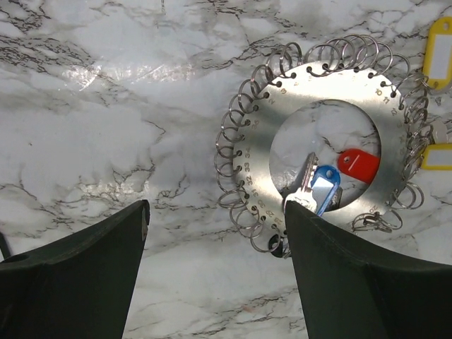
If the wrist camera were rolled a half turn about its viewing axis before the shot, which side of the yellow tag at x=438, y=52 would the red tag at x=360, y=165 appear on, right or left?
a. left
b. right
b.
To keep the yellow tag at x=438, y=52 in the shot while discarding one half, right or left, which half goes?
a. left
b. right
a.
If the red tag at x=360, y=165 were pushed a little toward the right edge of the frame, would it get farther from the centre?
a. yes
b. no
a.
